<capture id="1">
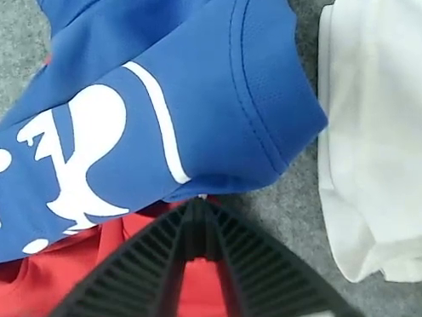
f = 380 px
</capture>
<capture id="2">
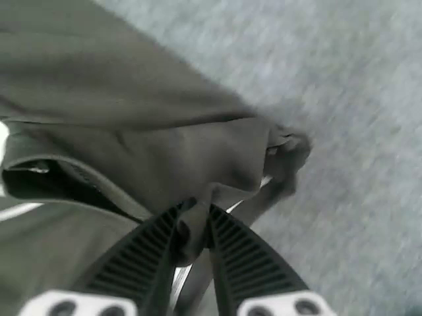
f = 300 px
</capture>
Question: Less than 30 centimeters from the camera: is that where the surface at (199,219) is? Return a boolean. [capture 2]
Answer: True

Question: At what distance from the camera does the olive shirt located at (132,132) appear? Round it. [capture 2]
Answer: About 17 centimeters from the camera.

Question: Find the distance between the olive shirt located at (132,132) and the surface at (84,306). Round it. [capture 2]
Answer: About 12 centimeters.

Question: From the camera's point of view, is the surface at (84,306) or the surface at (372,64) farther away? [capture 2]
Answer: The surface at (372,64) is farther.

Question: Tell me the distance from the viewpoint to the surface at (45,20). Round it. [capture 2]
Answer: The surface at (45,20) sits about 16 centimeters away.

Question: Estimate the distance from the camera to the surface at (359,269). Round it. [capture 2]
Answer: 23 centimeters from the camera.

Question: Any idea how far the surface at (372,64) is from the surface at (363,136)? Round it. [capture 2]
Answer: Straight line: 5 centimeters.

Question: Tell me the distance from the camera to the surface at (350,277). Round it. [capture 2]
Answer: It's roughly 23 centimeters from the lens.

